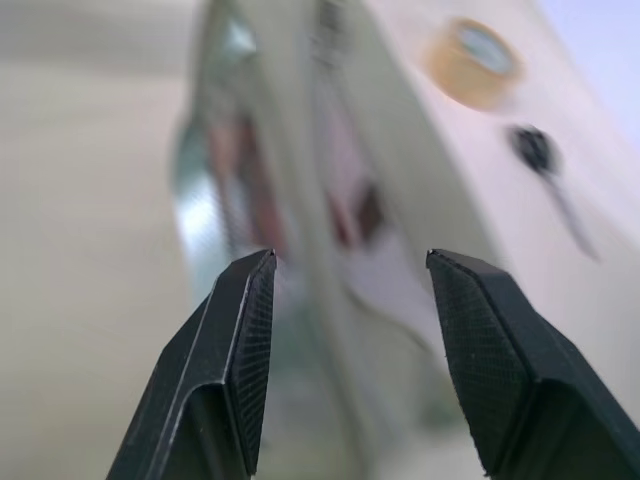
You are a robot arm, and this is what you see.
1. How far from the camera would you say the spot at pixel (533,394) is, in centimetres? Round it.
6 cm or so.
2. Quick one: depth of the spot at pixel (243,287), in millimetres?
About 79 mm from the camera.
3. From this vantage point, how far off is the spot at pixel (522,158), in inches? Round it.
Somewhere near 18 in.
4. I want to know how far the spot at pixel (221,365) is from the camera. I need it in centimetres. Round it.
That's 6 cm.
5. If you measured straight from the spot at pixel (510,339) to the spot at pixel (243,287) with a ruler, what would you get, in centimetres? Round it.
Looks like 5 cm.
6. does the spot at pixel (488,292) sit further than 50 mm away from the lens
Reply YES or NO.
YES
